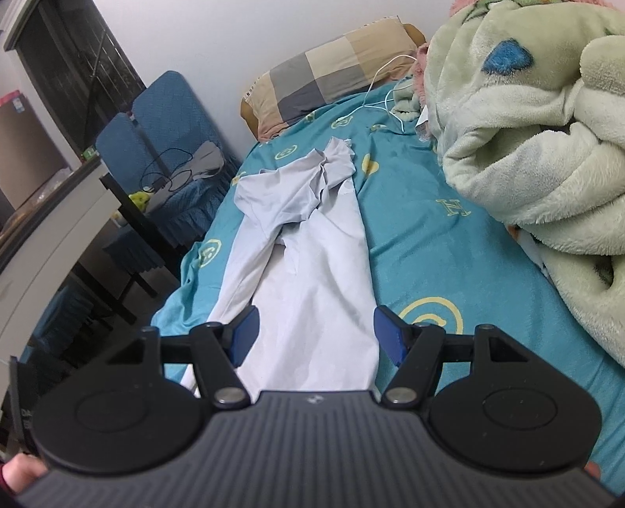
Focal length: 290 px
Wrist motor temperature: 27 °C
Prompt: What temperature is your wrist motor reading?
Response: My wrist motor is reading 27 °C.

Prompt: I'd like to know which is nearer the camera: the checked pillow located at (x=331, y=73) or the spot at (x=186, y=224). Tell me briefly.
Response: The checked pillow located at (x=331, y=73), I think.

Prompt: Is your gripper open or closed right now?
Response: It's open.

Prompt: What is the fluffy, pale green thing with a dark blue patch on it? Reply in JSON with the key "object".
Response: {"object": "blanket"}

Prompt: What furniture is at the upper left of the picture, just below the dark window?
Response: Those are chairs with blue covers.

